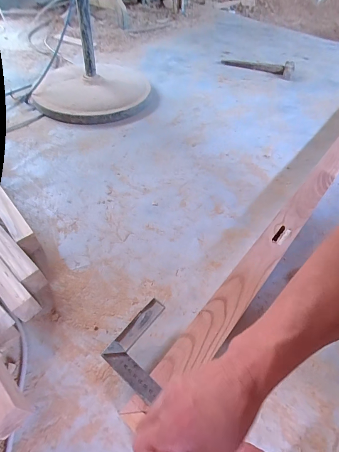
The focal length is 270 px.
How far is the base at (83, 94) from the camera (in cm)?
97.6
